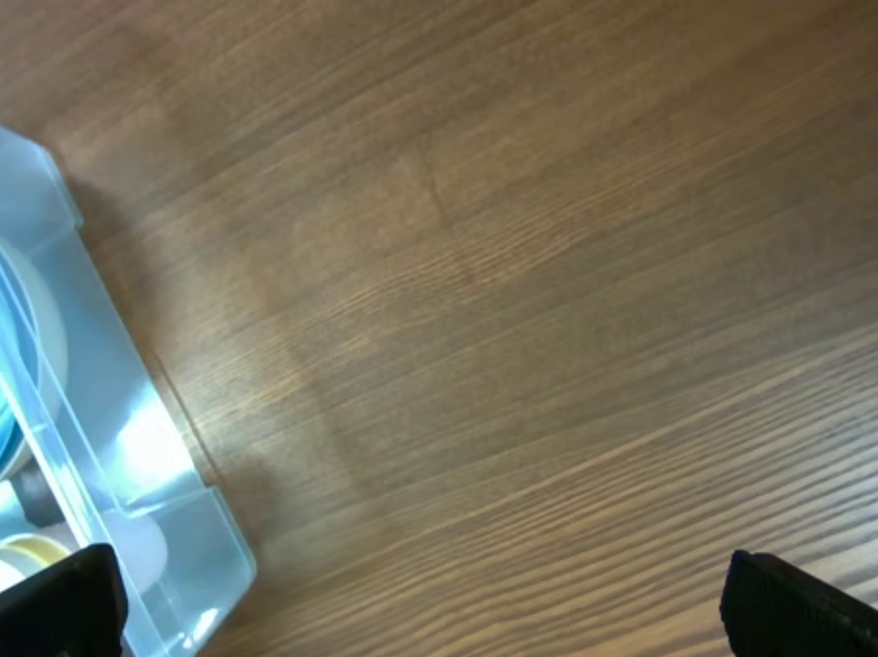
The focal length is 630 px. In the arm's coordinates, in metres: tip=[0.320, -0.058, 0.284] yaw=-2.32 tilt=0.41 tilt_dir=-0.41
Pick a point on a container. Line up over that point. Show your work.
Container: at (111, 491)
Going straight down, the gripper lands at: (512, 386)
Gap right in the picture: about -0.203 m
Gap up in the picture: about -0.049 m
Picture right, in the arm's axes = (cos(yaw), sin(yaw)) = (cos(-2.32), sin(-2.32)) = (-0.681, -0.732)
Picture up, in the arm's axes = (-sin(yaw), cos(yaw)) = (0.732, -0.681)
Move = gap right * picture right + gap up * picture up = -0.203 * (-0.681, -0.732) + (-0.049) * (0.732, -0.681) = (0.102, 0.182) m
New position = tip + move = (0.320, -0.058) + (0.102, 0.182) = (0.422, 0.124) m
Length of the move = sqrt(0.102^2 + 0.182^2) = 0.209 m
Lined up before moving (within 0.02 m)? 0.209 >= 0.02, so no
